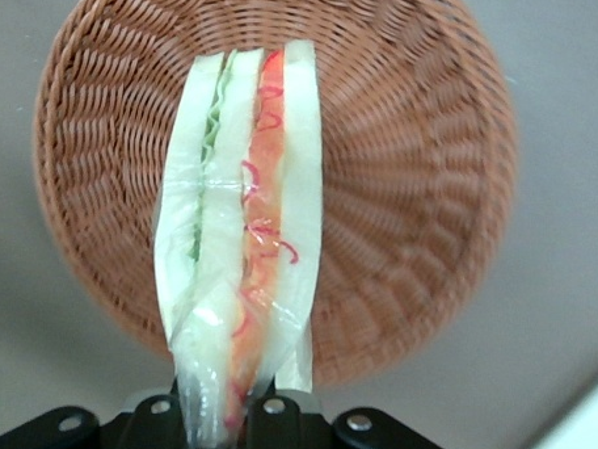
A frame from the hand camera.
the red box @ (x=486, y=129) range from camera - Can't see any red box.
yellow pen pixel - No yellow pen in view.
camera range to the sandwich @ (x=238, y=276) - 14.2 cm.
